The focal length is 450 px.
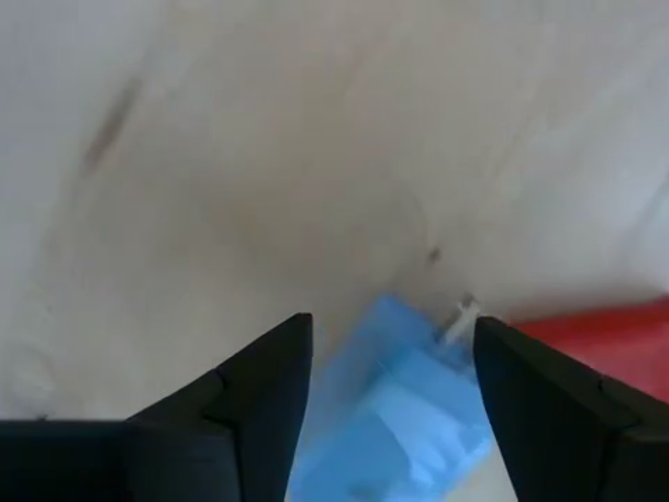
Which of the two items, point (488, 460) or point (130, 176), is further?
point (488, 460)

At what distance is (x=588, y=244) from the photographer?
0.13 m

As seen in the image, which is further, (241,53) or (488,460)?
(488,460)

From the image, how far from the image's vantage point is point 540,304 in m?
0.14

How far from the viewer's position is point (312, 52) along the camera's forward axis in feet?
0.34

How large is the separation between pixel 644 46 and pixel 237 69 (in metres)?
0.10

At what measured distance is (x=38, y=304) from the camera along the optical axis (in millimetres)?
117

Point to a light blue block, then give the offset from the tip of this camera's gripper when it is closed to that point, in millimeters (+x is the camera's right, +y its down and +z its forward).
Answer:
(396, 417), offset (3, 26, 14)

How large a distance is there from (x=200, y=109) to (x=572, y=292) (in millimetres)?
119

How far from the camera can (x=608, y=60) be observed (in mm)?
114

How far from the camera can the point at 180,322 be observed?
12.4 cm

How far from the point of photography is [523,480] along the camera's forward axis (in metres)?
0.08

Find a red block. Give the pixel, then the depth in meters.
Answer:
(618, 347), 0.129 meters

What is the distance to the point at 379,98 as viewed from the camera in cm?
11.0

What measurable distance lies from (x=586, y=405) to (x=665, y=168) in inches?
3.90

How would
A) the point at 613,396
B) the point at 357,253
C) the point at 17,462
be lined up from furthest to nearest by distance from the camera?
the point at 357,253 > the point at 613,396 > the point at 17,462

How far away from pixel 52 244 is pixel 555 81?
0.13 meters

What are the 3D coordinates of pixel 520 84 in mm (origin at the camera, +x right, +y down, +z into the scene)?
(47, -42, 113)

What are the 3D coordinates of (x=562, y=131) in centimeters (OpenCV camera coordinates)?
(6.1, -3.2, 11.9)
